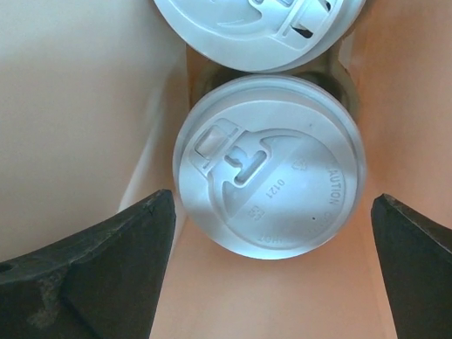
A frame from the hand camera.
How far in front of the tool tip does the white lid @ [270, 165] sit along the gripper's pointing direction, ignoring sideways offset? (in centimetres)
1.4 cm.

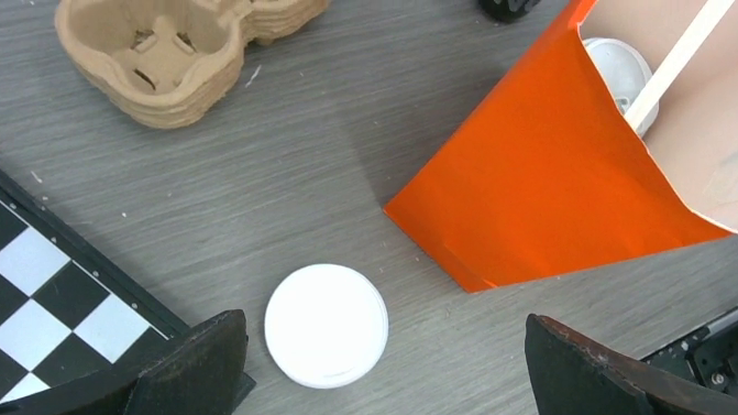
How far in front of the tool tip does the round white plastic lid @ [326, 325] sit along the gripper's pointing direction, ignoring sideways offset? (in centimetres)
11.2 cm.

